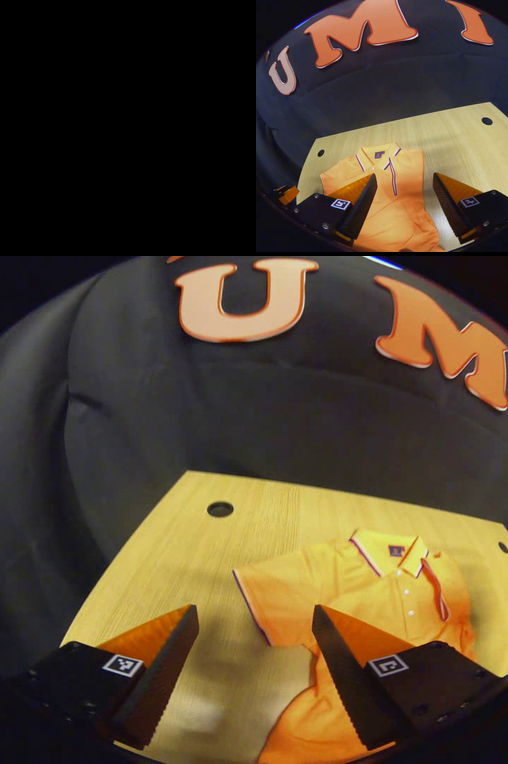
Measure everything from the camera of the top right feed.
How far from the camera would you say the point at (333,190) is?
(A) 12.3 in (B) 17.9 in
(A)
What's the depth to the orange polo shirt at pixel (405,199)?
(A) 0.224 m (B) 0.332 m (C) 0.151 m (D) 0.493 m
(A)
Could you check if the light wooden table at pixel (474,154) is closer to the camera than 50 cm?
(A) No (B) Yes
(B)
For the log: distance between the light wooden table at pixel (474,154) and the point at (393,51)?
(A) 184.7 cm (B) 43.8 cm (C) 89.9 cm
(B)
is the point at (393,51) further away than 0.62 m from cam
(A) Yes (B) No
(B)
